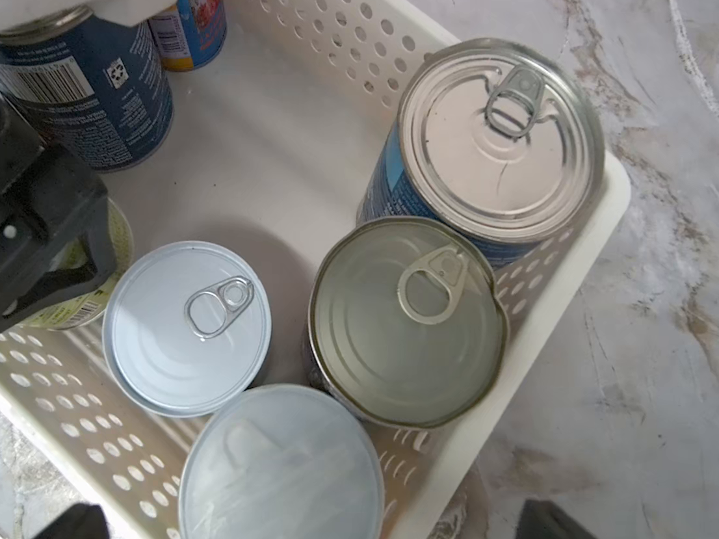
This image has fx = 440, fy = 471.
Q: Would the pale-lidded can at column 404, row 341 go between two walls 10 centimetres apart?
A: yes
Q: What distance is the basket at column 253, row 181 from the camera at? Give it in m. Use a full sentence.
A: The camera sees the basket at column 253, row 181 at a depth of 0.282 metres.
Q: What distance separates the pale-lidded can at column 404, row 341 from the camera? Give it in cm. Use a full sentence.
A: The pale-lidded can at column 404, row 341 has a depth from the camera of 15.9 centimetres.
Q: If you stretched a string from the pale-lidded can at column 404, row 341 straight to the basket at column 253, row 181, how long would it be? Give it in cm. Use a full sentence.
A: The 3D distance between the pale-lidded can at column 404, row 341 and the basket at column 253, row 181 comes to 16.3 centimetres.
